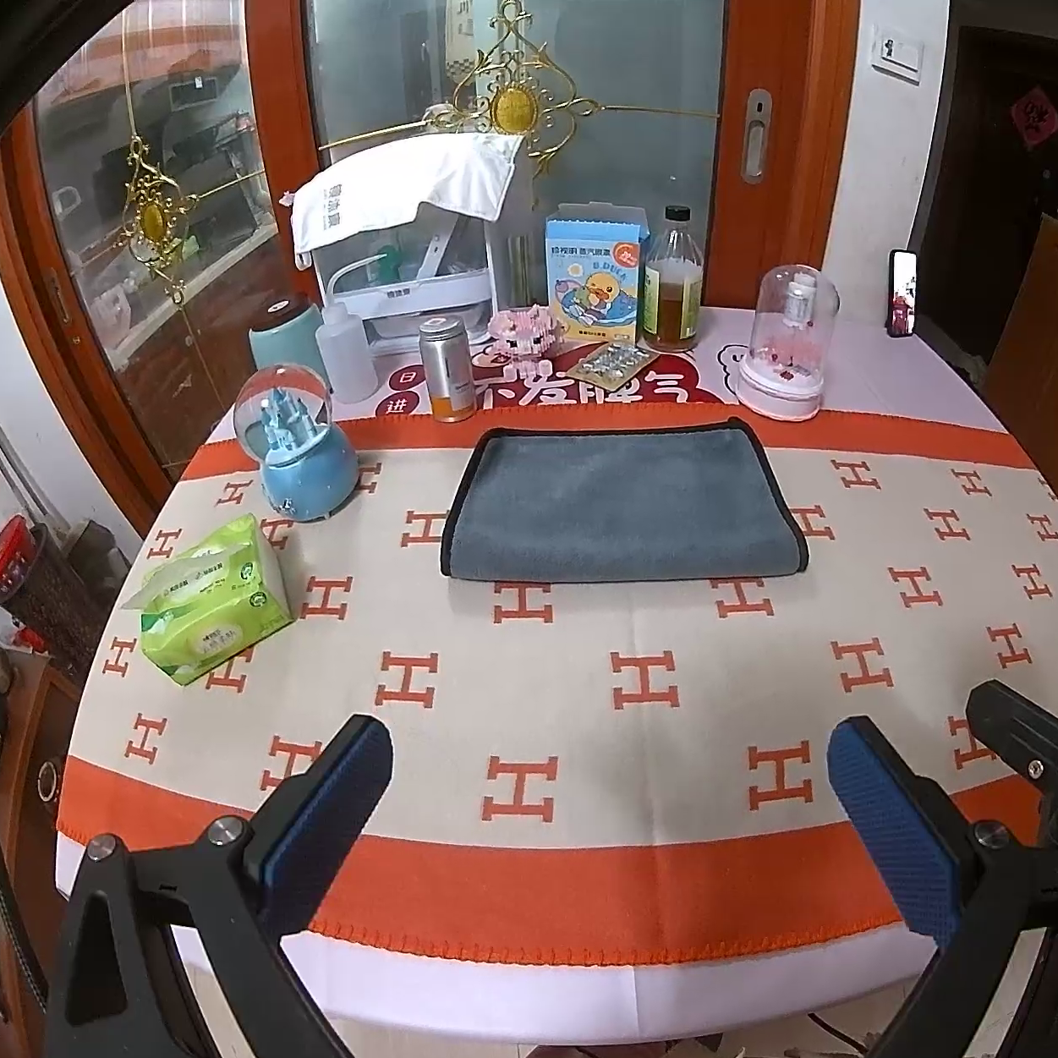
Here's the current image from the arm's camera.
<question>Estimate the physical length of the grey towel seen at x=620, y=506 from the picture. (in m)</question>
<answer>~0.295 meters</answer>
